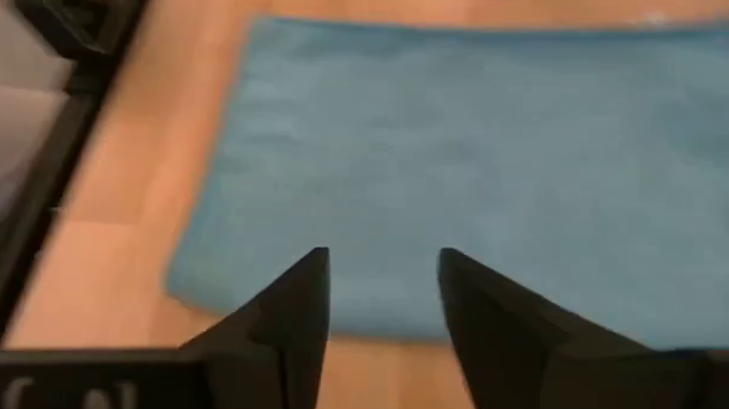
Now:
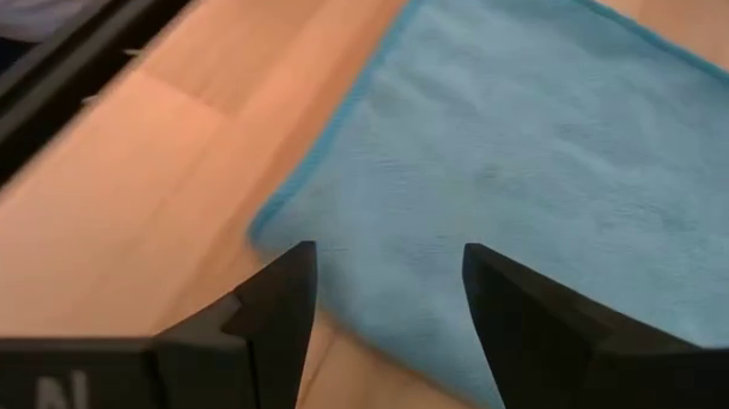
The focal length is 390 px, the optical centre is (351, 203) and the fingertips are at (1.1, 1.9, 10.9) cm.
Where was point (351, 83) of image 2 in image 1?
[208, 162]
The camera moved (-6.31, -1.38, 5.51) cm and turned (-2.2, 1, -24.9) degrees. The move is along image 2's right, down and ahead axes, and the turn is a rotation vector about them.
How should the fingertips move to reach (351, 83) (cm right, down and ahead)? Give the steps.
In image 1: (208, 162)
Lens distortion: small
Without the rotation = (208, 162) rotated by (2.2, -1, 24.9) degrees = (234, 88)
Disparity in x = 234 - 351 = -117 px
Pixels from centre = 234 - 351 = -117 px
Depth = (focal length × move right - pixels from centre × move ahead) / disparity = (390 × (-6.31) - (-117) × 5.51) / (-117) = (-2460.9 - (-644.67)) / (-117) = -1816.23 / (-117) = 15.5 cm
Right of the camera = (x - centre x) × depth / focal length = (351 - 351) × 15.5 / 390 = 0.0 cm
Down from the camera = (y - centre y) × depth / focal length = (83 - 203) × 15.5 / 390 = -4.8 cm
Offset = (right, down, depth) - fingertips = (0.0, -4.8, 15.5) - (1.1, 1.9, 10.9) = (-1.1, -6.7, 4.6) cm
Between the fingers? no
